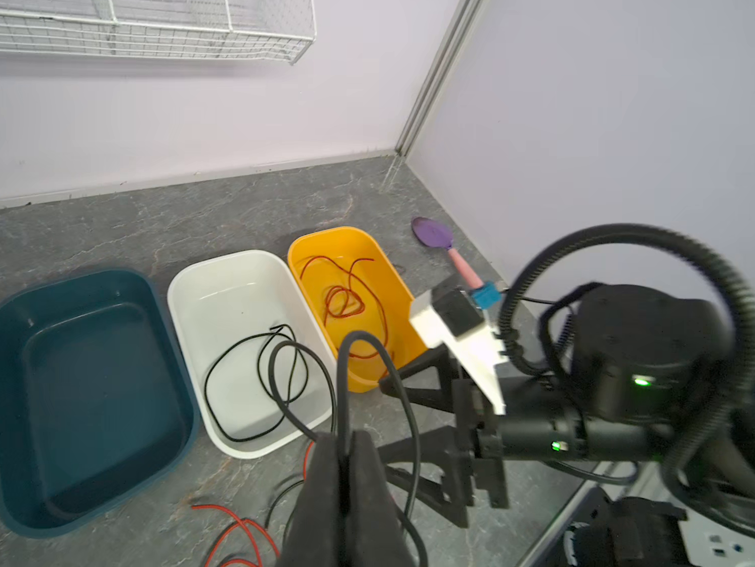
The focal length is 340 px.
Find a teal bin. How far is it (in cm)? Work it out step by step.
Location: (2, 383)
Endpoints: (54, 283), (109, 507)
Span in pixels = √((109 - 54)² + (507 - 283)²) = 231 px
True span ≈ 23.8 cm
Distance = focal length × true span / span in pixels = 340 × 23.8 / 231 = 35.0 cm
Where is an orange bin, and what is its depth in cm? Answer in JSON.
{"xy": [319, 239], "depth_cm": 56.7}
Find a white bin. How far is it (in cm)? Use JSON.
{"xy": [181, 288], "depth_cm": 45.3}
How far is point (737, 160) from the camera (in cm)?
45.8
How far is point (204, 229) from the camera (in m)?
0.585
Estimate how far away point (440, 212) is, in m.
0.799
